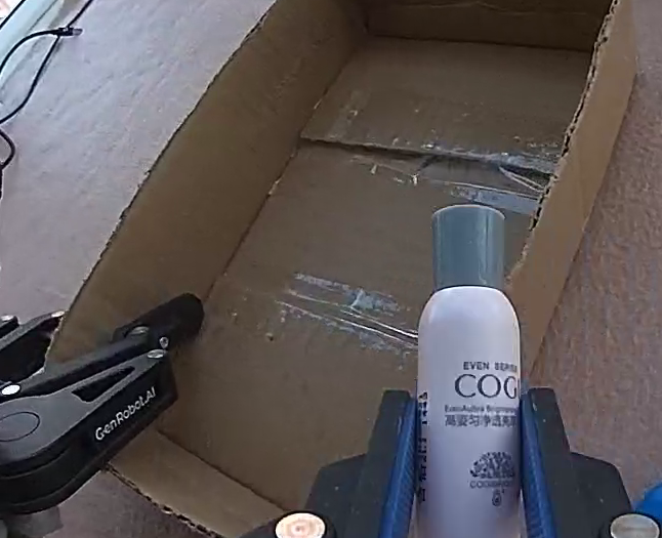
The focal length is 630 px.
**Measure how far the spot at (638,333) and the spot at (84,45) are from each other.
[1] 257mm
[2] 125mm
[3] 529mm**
3

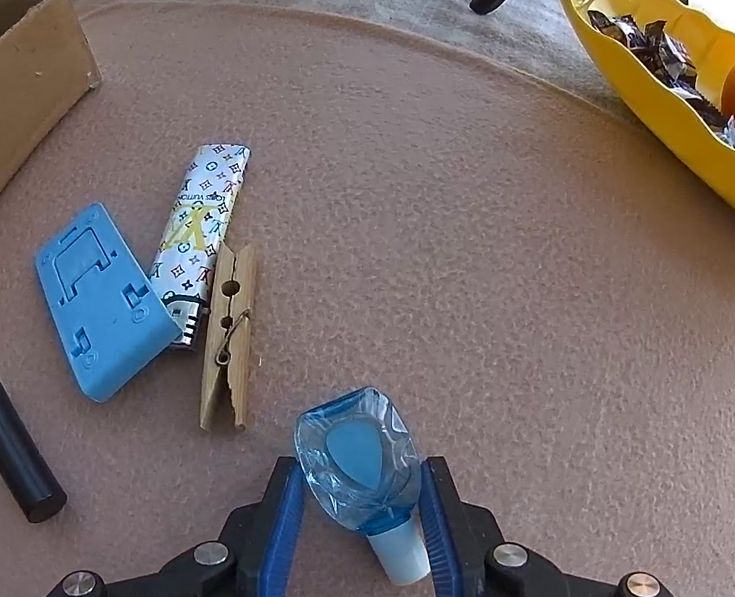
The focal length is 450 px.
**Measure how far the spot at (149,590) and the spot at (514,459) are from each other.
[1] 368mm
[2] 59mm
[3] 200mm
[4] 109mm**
4

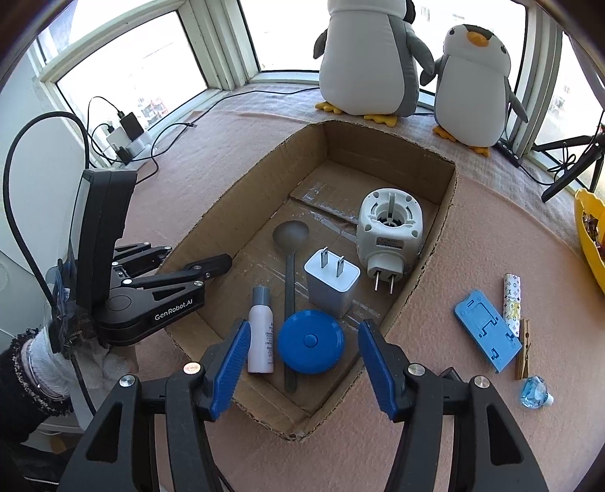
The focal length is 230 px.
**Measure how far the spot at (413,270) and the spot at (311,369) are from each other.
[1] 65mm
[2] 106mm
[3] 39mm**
2

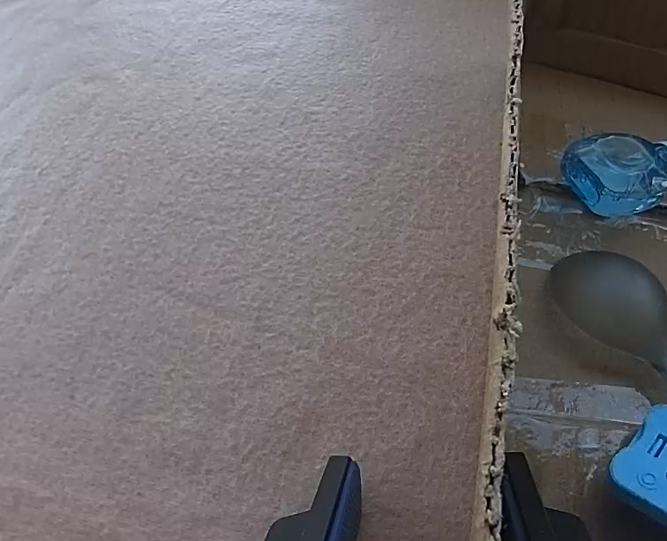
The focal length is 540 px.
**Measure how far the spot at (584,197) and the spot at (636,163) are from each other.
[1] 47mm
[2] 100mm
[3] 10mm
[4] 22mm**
4

